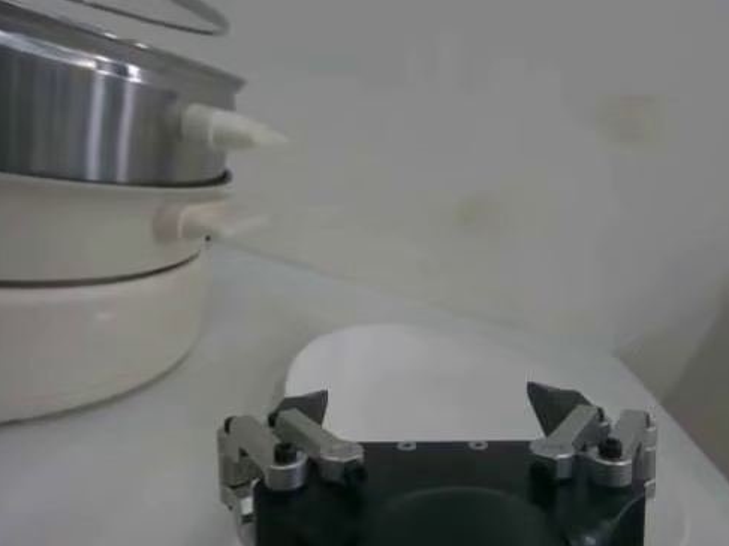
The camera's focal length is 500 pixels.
* **camera range to the spot at pixel (93, 255):** 291 mm
* **the spot at pixel (71, 267) z-depth:** 286 mm
* **less depth (the spot at pixel (696, 500) vs the spot at pixel (494, 214)):** the spot at pixel (696, 500)
* **sensor-to-spot at pixel (291, 111) distance:** 697 mm
* **distance between the spot at pixel (566, 87) and the spot at pixel (494, 214):** 191 mm
* **which farther the spot at pixel (566, 87) vs the spot at pixel (78, 81):** the spot at pixel (566, 87)
